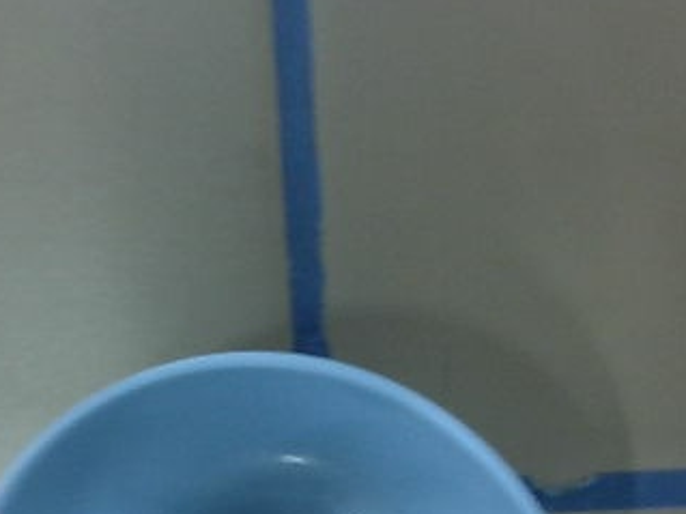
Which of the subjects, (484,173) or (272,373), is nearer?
(272,373)

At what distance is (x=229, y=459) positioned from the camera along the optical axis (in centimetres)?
24.1

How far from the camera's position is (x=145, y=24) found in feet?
0.85

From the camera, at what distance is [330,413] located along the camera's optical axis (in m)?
0.23

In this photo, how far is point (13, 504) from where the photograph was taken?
202 mm

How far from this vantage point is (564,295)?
25.3cm

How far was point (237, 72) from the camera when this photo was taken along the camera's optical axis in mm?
259

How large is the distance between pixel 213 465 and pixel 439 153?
9.6cm

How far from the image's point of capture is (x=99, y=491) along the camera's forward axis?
22.9 centimetres

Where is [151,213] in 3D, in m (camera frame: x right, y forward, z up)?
(-0.049, 0.258, 0.011)

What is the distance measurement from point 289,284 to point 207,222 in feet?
0.09

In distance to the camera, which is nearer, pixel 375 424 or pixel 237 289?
pixel 375 424

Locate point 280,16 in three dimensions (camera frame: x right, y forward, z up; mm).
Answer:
(-16, 259, 60)

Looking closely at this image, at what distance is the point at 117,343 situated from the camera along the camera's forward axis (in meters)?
0.26

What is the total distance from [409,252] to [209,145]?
0.06 metres

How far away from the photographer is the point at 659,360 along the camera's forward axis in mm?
251

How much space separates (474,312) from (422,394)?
0.080 feet

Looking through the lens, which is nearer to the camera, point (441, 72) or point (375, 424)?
point (375, 424)

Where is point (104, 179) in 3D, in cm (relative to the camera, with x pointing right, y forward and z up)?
(-6.1, 25.8, 2.0)

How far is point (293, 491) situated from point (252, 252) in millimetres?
62

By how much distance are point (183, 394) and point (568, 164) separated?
0.11 meters
